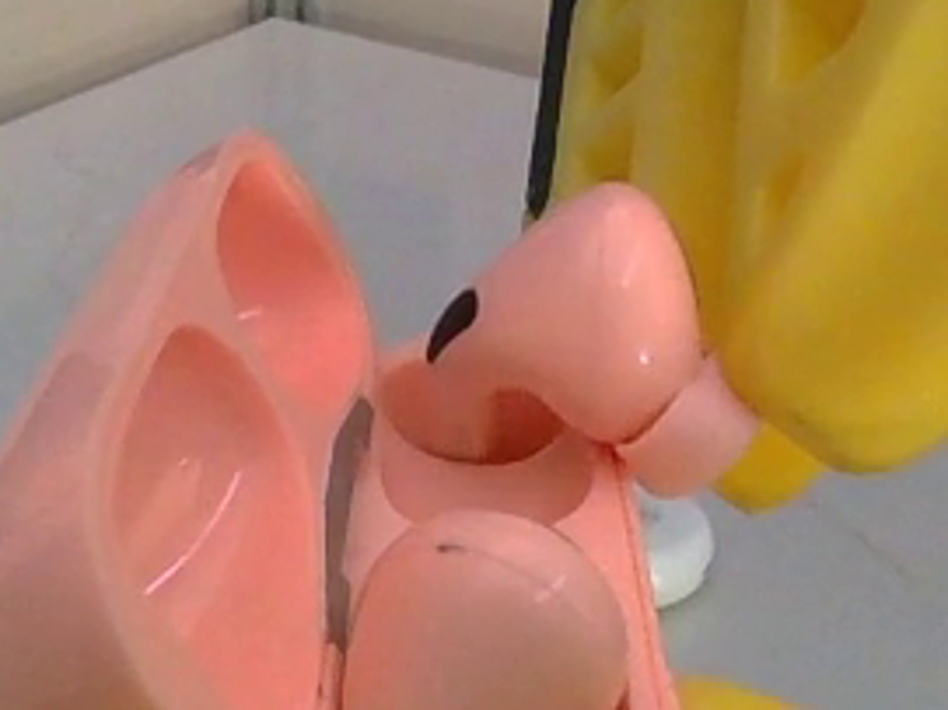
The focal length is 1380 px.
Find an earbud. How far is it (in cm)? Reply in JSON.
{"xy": [484, 669], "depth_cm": 6.9}
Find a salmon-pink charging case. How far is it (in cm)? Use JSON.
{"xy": [134, 571], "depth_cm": 6.1}
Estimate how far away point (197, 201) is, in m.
0.09
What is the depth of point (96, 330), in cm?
7.6
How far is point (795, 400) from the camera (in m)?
0.10
